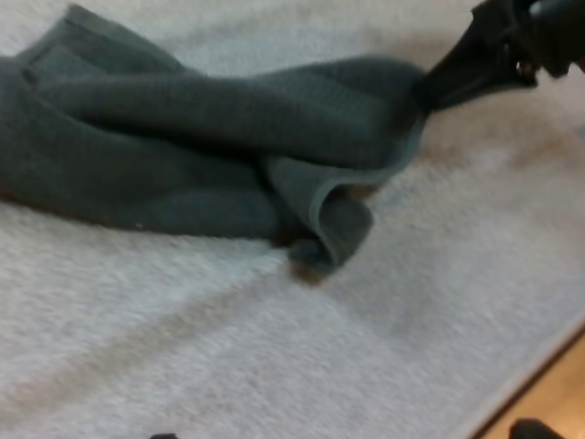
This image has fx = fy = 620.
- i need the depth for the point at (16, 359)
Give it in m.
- 0.290 m
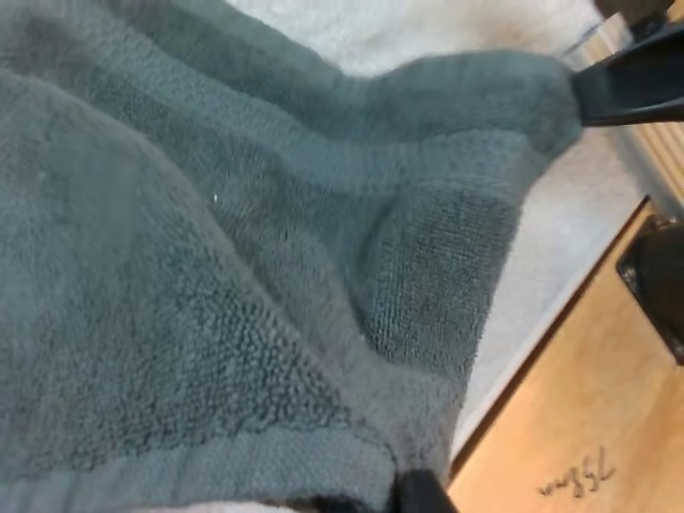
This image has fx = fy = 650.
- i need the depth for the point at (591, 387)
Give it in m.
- 0.375 m
